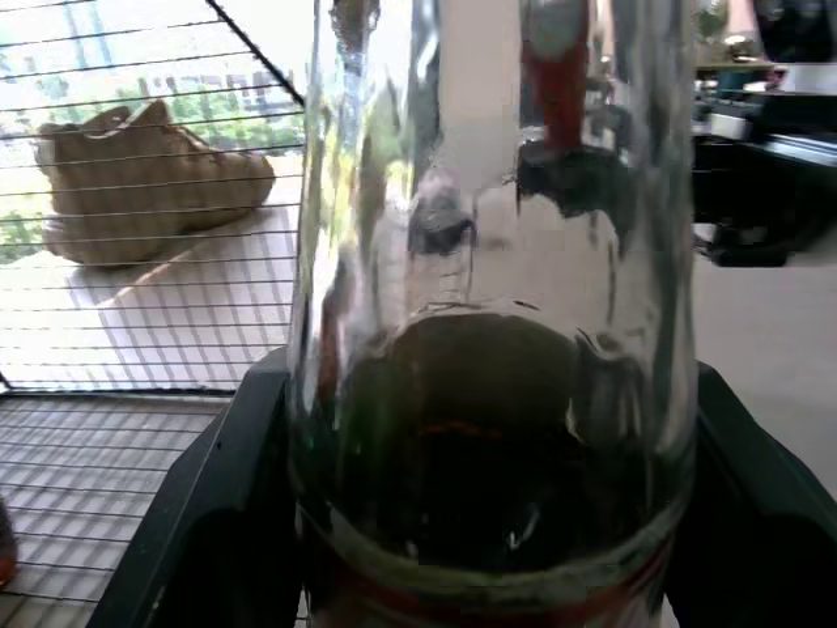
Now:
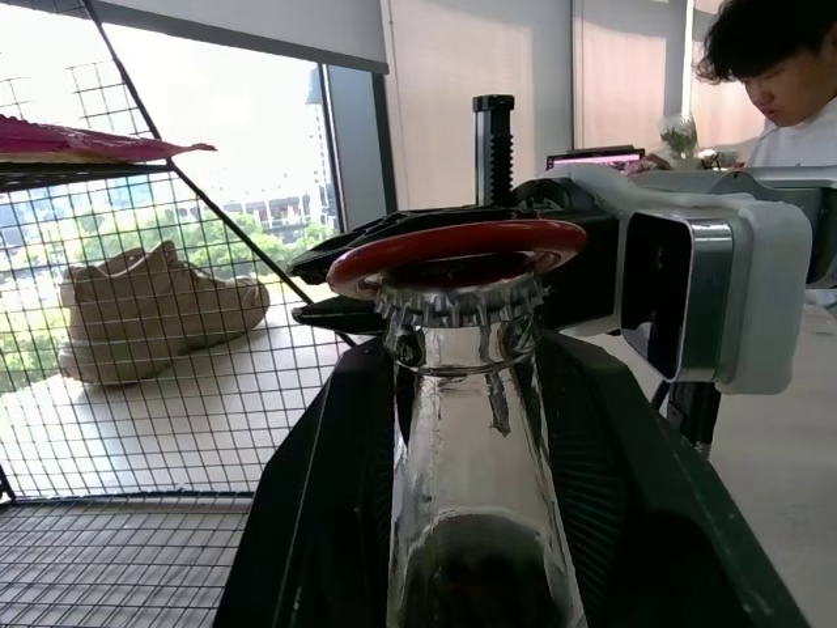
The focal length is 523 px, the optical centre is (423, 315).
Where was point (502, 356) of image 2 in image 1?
moved
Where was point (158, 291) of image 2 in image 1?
[149, 155]
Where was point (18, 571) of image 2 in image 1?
[27, 472]
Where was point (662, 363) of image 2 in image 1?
on the gripper
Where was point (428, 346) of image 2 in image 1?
moved
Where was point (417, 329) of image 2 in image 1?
moved
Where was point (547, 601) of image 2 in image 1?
moved
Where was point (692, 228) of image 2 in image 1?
moved
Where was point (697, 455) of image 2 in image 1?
on the gripper
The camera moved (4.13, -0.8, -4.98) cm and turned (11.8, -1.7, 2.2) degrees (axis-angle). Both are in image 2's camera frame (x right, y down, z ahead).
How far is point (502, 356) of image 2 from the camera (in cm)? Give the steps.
In image 1: it moved, so can't triangulate
Estimated depth ~ 8.6 cm
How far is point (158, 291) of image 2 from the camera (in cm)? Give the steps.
In image 1: (149, 155)
Lens distortion: small
With the camera's turn undone = (149, 155) rotated by (-11.8, 1.7, -2.2) degrees = (175, 278)
Disparity in x = 175 - 158 = 17 px
Pixels from centre = 175 - 423 = -248 px
Depth = (focal length * move right - pixels from centre * move ahead) / disparity = (523 * 4.13 - (-248) * (-4.98)) / 17 = (2159.99 - 1235.04) / 17 = 924.95 / 17 = 54.4 cm
